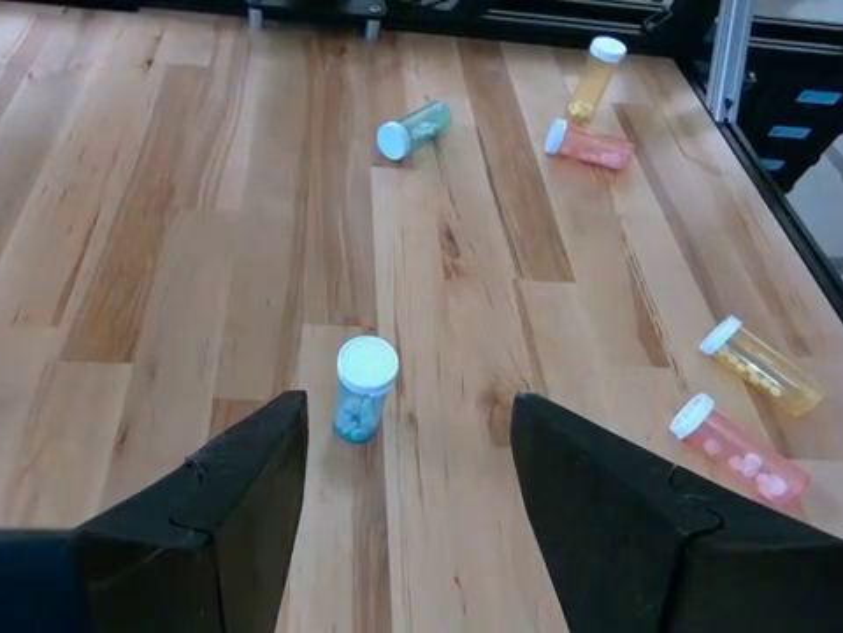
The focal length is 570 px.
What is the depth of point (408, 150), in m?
0.415
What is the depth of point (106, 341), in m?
0.301
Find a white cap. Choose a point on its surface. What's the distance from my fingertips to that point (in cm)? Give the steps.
Where the fingertips would meet: at (422, 420), depth ≈ 11.0 cm
White cap: at (367, 354), depth ≈ 24.4 cm
Ahead = object depth - fingertip depth = 24.4 - 11.0 = 13.4 cm
Right of the fingertips ≈ -1.1 cm
Down from the fingertips ≈ -0.5 cm
Straight-line distance = √(ahead² + right² + down²) = √(13.4² + (-1.1)² + (-0.5)²) = 13.5 cm
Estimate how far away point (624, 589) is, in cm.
7.1
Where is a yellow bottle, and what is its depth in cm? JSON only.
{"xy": [608, 50], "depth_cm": 43.4}
